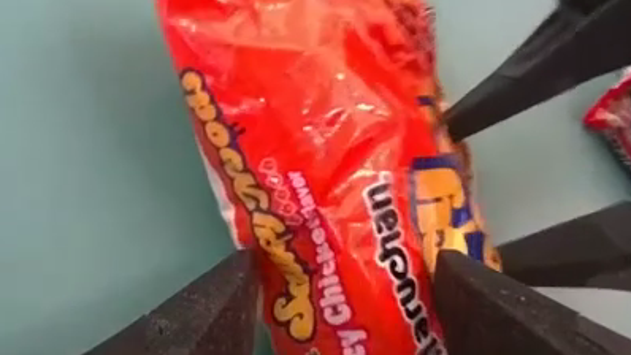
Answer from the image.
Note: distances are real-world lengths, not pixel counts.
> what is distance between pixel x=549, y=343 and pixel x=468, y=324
I'd say 2.3 cm.
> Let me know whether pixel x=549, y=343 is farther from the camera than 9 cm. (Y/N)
N.
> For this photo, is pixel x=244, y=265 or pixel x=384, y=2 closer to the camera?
Closer: pixel x=244, y=265
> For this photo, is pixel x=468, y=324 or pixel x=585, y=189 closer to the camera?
Pixel x=468, y=324 is closest.
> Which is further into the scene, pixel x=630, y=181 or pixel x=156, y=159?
Looks like pixel x=630, y=181.
